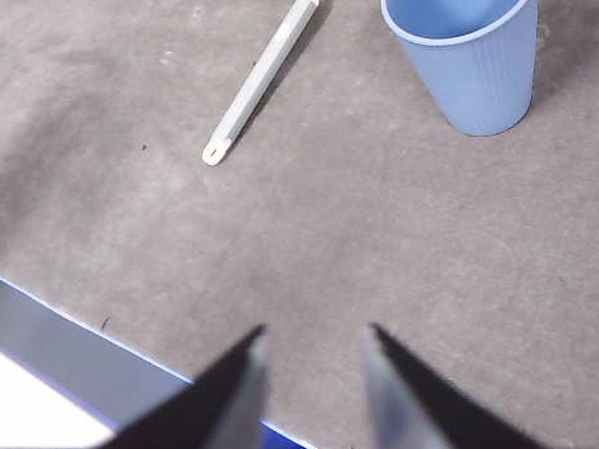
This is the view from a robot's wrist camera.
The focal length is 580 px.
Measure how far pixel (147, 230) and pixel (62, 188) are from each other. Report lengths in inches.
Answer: About 4.8 in.
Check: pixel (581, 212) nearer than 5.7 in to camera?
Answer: Nope.
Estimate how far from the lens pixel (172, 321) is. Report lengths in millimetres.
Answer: About 420 mm.
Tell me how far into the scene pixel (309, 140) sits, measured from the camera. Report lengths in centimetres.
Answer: About 43.9 cm.
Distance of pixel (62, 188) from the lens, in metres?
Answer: About 0.537 m.
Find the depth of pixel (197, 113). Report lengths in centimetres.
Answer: About 50.4 cm.
